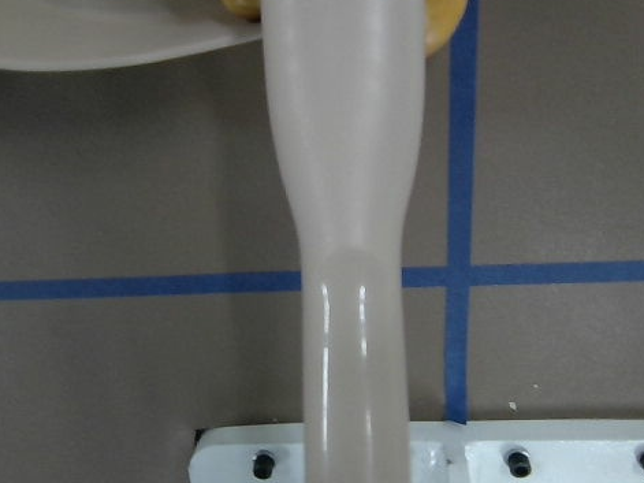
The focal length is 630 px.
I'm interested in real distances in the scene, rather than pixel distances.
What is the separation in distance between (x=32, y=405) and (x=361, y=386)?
0.818ft

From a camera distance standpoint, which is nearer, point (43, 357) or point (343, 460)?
point (343, 460)

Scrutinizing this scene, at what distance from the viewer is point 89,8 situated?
232mm

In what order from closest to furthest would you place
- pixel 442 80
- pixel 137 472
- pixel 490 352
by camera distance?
pixel 442 80 → pixel 490 352 → pixel 137 472

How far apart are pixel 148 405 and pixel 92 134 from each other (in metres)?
0.138

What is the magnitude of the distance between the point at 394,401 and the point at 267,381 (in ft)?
0.591

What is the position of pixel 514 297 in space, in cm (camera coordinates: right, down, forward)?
(8.4, 2.4, 27.8)

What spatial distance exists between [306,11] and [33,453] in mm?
295

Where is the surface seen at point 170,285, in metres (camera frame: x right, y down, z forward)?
(-0.068, 0.020, 0.284)

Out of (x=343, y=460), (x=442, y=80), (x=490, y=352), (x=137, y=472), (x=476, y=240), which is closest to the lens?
(x=343, y=460)

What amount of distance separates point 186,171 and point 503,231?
134mm

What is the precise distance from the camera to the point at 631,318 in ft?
0.918

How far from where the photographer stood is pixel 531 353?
0.290 m

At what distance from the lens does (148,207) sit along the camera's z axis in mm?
268

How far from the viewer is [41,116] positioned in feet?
0.829

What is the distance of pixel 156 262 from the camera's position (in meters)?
0.279

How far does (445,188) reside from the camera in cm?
25.8

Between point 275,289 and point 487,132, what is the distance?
0.112 m

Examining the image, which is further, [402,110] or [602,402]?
[602,402]

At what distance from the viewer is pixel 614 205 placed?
259 millimetres

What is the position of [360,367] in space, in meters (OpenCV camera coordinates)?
(0.008, 0.025, 0.130)

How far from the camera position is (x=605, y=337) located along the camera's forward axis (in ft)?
0.934

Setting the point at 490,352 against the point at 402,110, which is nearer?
the point at 402,110
